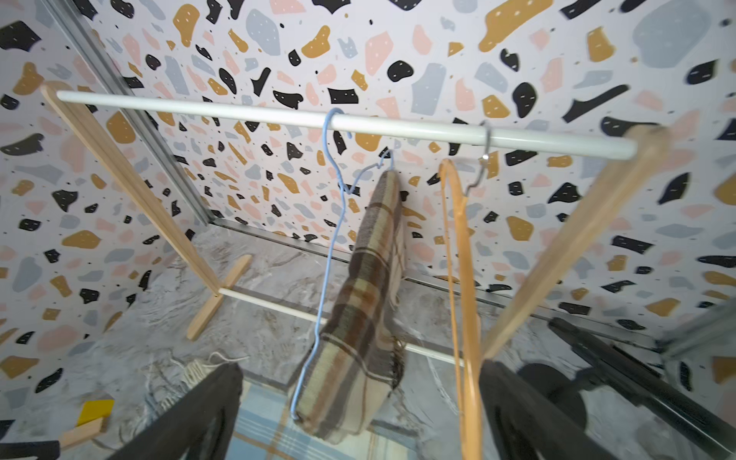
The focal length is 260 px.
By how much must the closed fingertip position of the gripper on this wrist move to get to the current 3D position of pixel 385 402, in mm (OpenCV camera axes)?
(42, 247, 377)

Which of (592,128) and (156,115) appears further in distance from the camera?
(156,115)

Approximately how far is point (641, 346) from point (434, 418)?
1.413ft

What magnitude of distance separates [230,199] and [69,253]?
1.140 feet

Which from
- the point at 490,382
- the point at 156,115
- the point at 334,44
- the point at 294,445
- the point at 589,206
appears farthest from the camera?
the point at 156,115

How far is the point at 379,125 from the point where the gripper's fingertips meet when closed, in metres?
0.176

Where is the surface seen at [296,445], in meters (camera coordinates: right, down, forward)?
(-0.110, 0.339, 0.432)

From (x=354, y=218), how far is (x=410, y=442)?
418 mm

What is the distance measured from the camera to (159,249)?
2.439 ft

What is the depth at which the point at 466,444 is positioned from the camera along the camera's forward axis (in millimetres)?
185

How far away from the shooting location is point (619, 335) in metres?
0.513

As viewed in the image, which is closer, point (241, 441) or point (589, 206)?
point (589, 206)

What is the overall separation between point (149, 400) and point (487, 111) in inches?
30.42

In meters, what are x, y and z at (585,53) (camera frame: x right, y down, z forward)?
(0.252, -0.185, 0.291)

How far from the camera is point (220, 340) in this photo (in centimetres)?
57.1

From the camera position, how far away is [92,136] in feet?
1.167

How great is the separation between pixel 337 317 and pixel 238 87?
43.9 centimetres

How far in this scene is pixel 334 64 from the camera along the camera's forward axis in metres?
0.401

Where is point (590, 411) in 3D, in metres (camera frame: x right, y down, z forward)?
(0.391, 0.293, 0.441)

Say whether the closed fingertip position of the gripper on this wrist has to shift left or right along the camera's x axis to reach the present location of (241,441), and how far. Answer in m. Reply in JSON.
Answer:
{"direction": "left", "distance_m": 0.207}

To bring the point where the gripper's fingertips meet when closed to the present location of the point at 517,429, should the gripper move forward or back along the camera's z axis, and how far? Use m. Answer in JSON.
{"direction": "back", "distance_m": 0.017}

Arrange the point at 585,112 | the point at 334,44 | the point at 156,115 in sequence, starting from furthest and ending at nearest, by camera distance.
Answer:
1. the point at 156,115
2. the point at 334,44
3. the point at 585,112

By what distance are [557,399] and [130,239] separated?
992 mm

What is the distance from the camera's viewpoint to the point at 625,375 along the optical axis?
291mm

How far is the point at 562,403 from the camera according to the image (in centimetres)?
43.2

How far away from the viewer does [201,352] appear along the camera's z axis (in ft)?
1.829

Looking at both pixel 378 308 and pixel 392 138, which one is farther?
pixel 392 138
